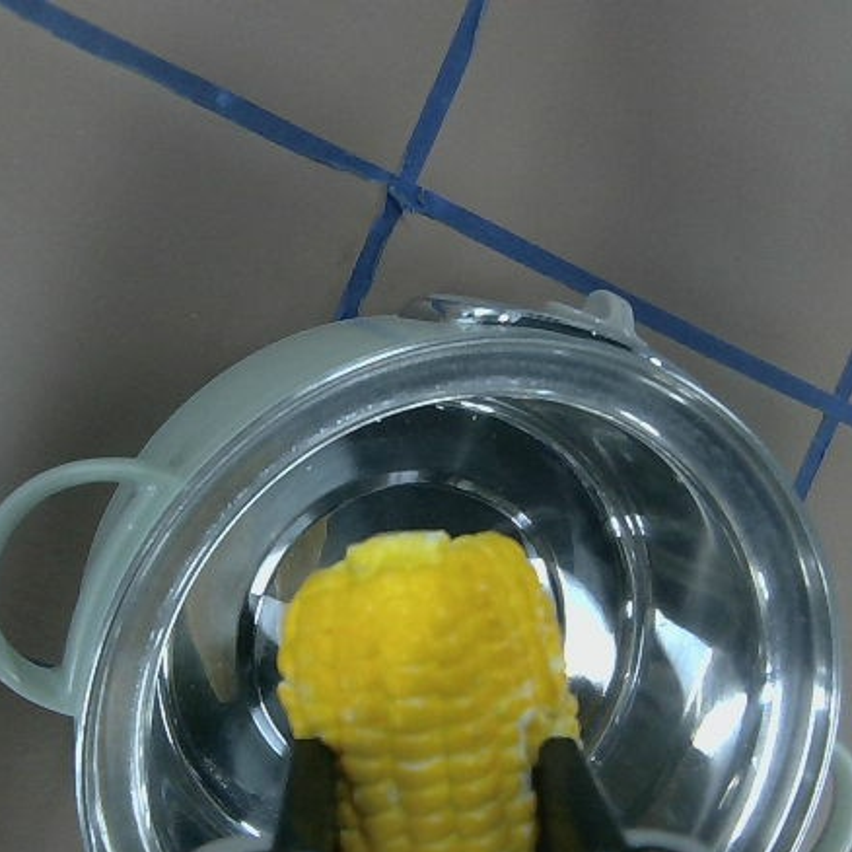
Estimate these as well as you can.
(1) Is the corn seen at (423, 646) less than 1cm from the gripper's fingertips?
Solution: no
